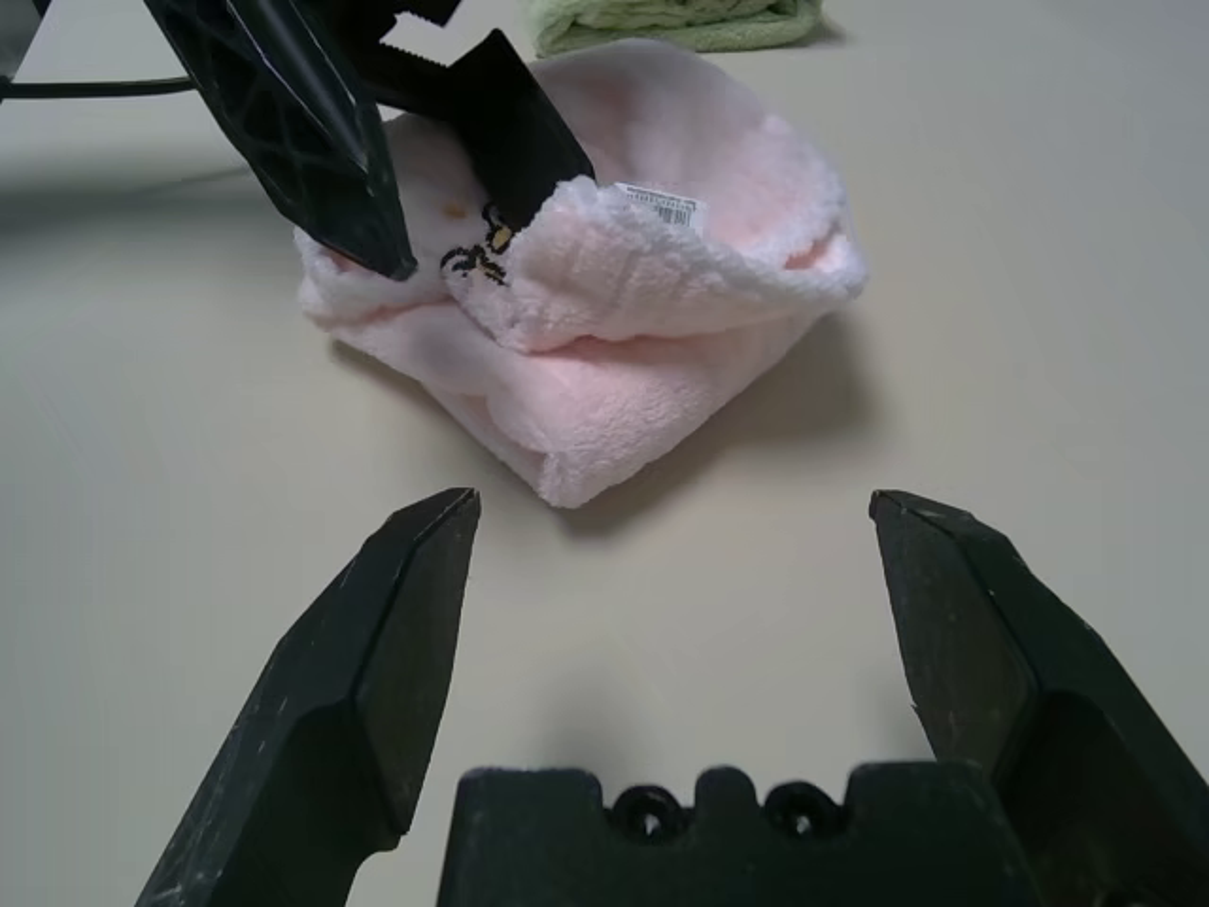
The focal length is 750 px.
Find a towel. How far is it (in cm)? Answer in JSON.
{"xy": [580, 339], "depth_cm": 20.2}
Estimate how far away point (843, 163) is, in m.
0.346
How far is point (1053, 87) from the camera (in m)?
0.415
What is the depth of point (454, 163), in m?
0.223
